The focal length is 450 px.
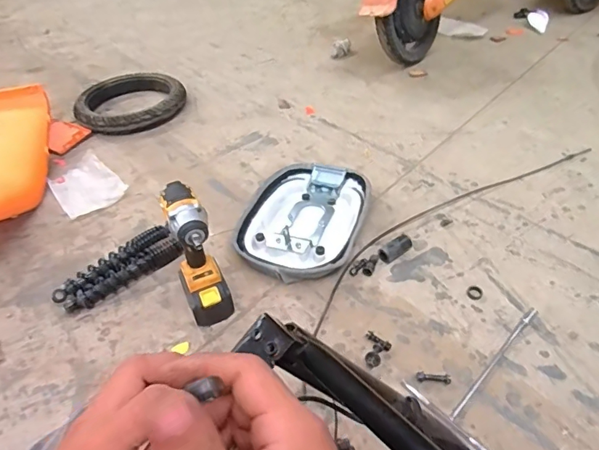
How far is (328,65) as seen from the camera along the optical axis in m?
1.796

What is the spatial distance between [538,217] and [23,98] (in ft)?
4.791

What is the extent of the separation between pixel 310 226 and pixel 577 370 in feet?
1.915

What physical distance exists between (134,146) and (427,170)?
35.43 inches

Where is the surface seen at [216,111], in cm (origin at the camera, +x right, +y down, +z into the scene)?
(-28.8, -39.5, 156.6)

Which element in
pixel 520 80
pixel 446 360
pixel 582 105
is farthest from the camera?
pixel 520 80

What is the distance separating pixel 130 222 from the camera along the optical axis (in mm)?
1135

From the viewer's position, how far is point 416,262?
966 millimetres

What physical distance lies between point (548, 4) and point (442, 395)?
2.109 metres

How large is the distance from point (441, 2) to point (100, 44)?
1544 mm

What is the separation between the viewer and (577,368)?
76.0 centimetres

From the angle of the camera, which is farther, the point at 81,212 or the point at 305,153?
the point at 305,153

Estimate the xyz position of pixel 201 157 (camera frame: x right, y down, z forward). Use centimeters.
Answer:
(-28.8, -20.1, 133.1)

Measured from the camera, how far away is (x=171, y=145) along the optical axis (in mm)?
1428

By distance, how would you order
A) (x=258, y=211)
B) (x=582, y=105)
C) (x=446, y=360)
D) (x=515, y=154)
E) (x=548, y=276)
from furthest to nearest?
(x=582, y=105) > (x=515, y=154) > (x=258, y=211) > (x=548, y=276) > (x=446, y=360)

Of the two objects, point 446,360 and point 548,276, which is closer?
point 446,360

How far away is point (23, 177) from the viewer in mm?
1245

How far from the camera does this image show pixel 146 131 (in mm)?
1473

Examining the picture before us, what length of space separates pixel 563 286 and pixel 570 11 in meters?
1.746

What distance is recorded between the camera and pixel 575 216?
1038 millimetres

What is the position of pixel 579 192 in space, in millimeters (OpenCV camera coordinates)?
(694, -81, 1103)

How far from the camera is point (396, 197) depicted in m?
1.141

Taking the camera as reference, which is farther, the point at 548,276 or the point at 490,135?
the point at 490,135
